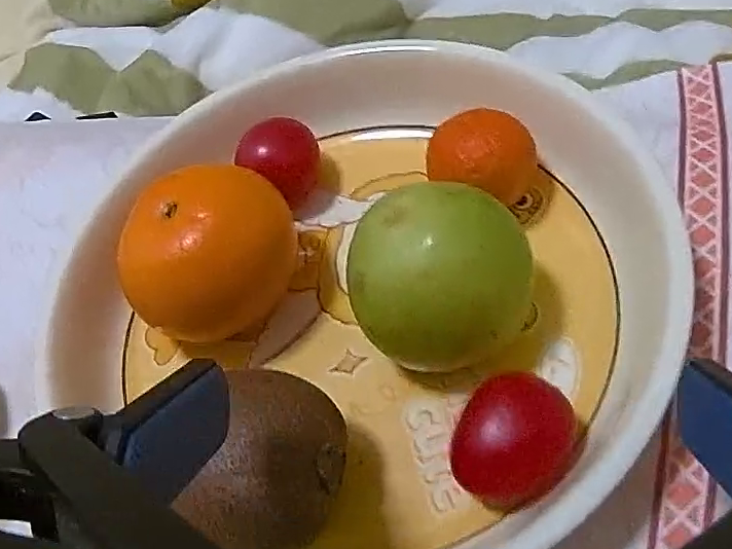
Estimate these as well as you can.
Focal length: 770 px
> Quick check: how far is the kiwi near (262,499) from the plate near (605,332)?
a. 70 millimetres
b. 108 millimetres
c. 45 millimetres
b
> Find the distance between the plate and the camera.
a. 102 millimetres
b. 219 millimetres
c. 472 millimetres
b
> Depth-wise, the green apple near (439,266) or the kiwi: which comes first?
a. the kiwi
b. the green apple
a
